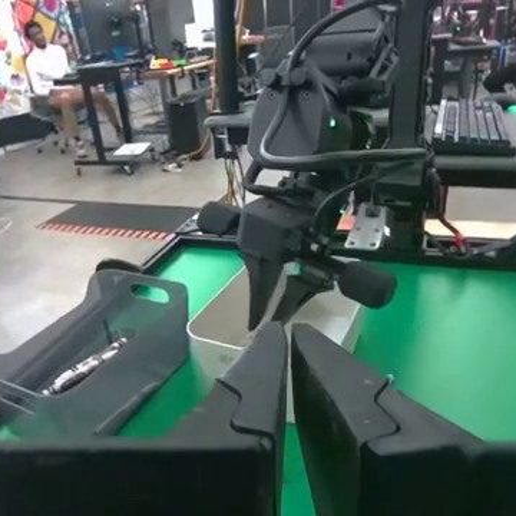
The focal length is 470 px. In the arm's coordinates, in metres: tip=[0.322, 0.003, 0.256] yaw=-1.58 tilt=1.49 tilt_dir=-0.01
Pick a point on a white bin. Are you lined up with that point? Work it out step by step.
White bin: at (218, 328)
Where the gripper would land if lowered straight down: below the picture
Offset right in the picture ≈ -0.049 m
Offset up in the picture ≈ 0.327 m
Picture right, in the arm's axes = (cos(yaw), sin(yaw)) = (cos(-1.58), sin(-1.58)) = (-0.009, -1.000)
Picture up, in the arm's axes = (-sin(yaw), cos(yaw)) = (1.000, -0.009)
Move = offset right * picture right + offset up * picture up = -0.049 * (-0.009, -1.000) + 0.327 * (1.000, -0.009) = (0.327, 0.046) m
Target = tip + move = (0.322, 0.003) + (0.327, 0.046) = (0.649, 0.049) m
Length of the move = sqrt(0.327^2 + 0.046^2) = 0.330 m
Lined up (within 0.02 m)? 0.330 >= 0.02, so no
